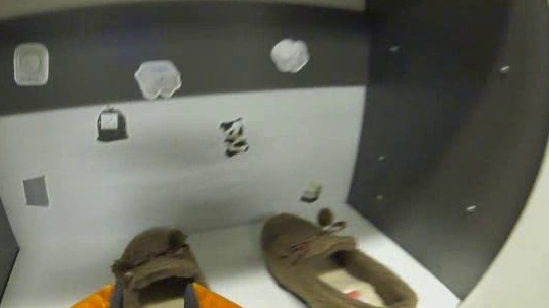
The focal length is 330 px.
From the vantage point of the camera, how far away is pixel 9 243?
0.274 metres

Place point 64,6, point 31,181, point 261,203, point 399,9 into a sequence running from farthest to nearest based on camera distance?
point 261,203 → point 399,9 → point 31,181 → point 64,6

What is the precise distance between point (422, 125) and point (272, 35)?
0.690 ft

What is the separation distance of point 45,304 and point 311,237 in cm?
27.9

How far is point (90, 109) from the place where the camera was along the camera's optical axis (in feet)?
0.937

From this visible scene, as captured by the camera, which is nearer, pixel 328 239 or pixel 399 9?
pixel 328 239

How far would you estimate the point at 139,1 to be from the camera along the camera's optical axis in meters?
0.267

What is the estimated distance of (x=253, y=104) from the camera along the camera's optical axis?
37.3 cm

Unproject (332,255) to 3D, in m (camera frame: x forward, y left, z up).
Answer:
(0.305, -0.064, -0.110)

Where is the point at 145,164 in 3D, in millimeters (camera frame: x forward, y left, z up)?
(338, 142, -13)

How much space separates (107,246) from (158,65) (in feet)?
0.843

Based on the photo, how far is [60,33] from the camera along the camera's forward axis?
0.240 metres

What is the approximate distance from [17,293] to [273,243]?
0.942 feet

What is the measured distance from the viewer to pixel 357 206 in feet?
1.616

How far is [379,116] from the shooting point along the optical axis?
0.432 meters

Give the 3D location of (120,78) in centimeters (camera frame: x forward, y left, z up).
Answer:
(28.9, 15.0, 8.8)

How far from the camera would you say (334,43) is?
1.296ft

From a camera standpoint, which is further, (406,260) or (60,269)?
(406,260)

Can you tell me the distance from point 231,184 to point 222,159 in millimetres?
43

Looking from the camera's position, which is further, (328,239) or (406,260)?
(406,260)

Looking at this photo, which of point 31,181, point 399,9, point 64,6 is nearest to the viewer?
point 64,6

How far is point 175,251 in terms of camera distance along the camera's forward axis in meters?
0.266

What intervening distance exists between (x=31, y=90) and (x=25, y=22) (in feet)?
0.265
